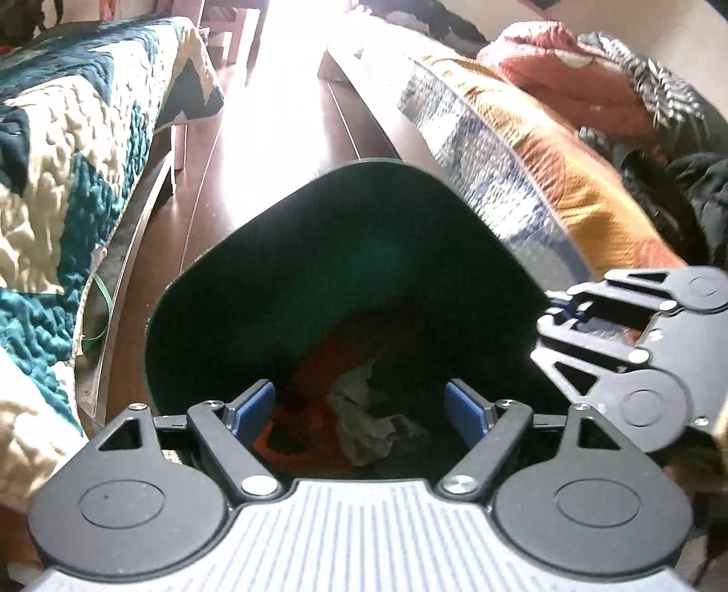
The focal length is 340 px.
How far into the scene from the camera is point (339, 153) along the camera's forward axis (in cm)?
96.0

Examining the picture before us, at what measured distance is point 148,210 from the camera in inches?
17.91

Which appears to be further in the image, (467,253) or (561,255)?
(561,255)

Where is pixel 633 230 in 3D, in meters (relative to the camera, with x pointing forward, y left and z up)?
(0.247, -0.267, 0.070)

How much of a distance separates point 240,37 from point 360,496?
6.209ft

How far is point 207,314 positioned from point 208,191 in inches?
22.76

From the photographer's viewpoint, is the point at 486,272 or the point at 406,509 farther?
the point at 486,272

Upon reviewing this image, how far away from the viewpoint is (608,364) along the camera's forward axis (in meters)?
0.116

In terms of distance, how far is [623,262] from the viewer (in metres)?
0.248

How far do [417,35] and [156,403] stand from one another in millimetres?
1077

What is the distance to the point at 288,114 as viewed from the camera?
104.7 centimetres

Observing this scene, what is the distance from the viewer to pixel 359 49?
2.928ft

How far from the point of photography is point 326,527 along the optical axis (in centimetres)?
4.7

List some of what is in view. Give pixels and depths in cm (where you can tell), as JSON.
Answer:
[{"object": "red blanket", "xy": [568, 74], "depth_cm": 48.6}, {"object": "crumpled grey wad", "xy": [364, 421]}, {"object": "green strap", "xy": [104, 290], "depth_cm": 31.5}, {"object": "teal-and-cream quilt", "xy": [59, 155]}, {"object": "orange-and-blue bedspread", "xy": [523, 163], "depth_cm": 35.8}]

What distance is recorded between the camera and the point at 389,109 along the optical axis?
705 millimetres

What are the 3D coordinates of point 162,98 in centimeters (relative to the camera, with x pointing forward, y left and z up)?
(36.2, 28.4, 29.3)

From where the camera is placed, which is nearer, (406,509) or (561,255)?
(406,509)

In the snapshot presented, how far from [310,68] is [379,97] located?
0.991 metres
